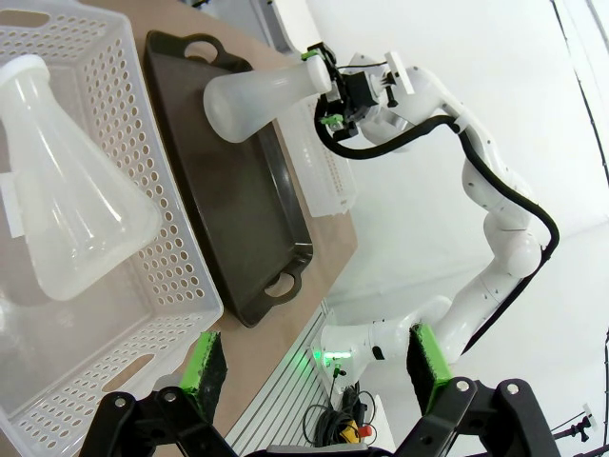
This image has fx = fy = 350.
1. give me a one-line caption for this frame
A white robot arm holds a frosted conical flask over a dark tray, with another flask in a white basket nearby.
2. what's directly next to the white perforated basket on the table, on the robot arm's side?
A dark tray with handles
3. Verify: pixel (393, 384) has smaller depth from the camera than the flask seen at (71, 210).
nope
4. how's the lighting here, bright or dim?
Bright
